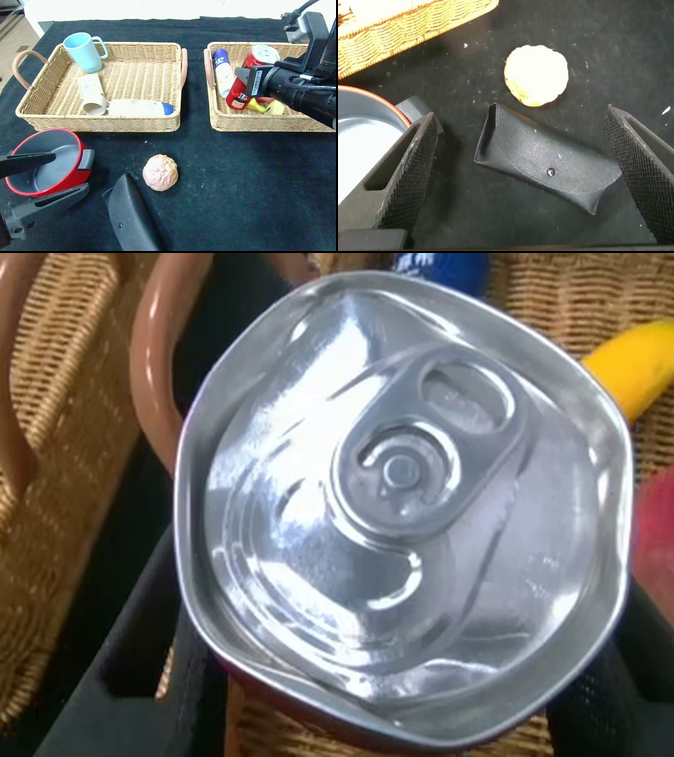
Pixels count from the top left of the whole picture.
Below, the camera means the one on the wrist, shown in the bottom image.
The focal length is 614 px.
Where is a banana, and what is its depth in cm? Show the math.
Position in the image: (636, 358)
Edge pixels: (626, 331), (669, 383)
Span in pixels = sqrt((669 - 626)^2 + (383 - 331)^2) = 67 px
Real span ≈ 2.9 cm
Depth = focal length * real span / span in pixels = 614 * 2.9 / 67 = 26.6 cm
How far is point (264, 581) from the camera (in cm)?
8.9
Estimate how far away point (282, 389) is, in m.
0.097
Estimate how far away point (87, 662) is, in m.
0.266
